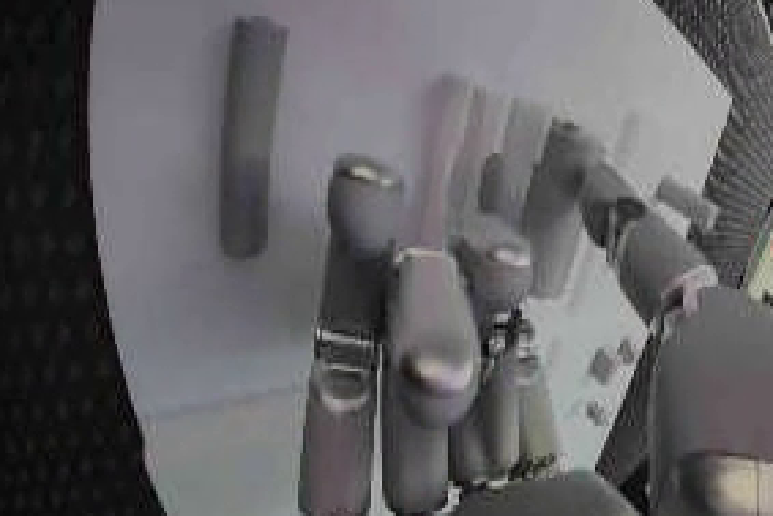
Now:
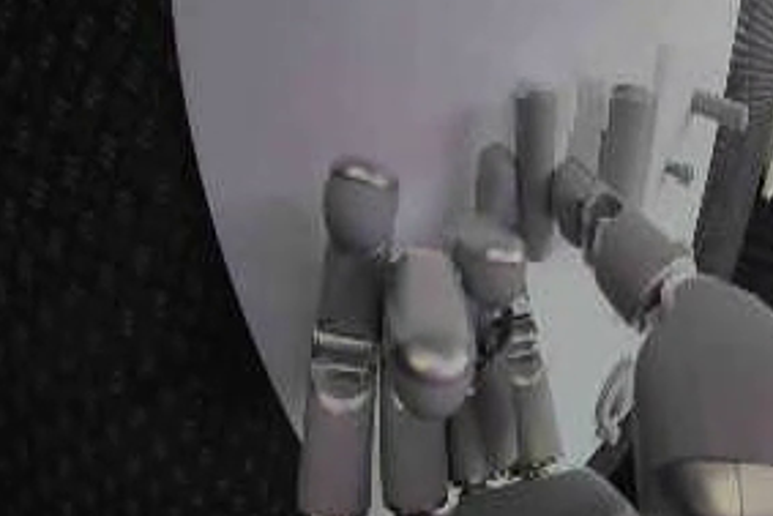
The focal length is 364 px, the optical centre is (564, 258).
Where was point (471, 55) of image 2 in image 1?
[407, 32]
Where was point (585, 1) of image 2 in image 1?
[552, 30]
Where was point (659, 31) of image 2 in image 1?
[634, 99]
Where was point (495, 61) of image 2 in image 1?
[434, 49]
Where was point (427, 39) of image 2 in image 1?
out of view
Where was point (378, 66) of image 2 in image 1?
[304, 1]
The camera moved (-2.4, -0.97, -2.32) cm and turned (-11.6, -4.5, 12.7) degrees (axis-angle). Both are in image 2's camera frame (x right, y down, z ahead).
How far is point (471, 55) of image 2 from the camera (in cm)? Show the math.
Same point in image 1: (407, 32)
Lens distortion: too large to triangulate
Depth by eye ≈ 11.6 cm
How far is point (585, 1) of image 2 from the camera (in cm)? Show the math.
Same point in image 1: (552, 30)
Lens distortion: too large to triangulate
Depth by eye ≈ 14.7 cm
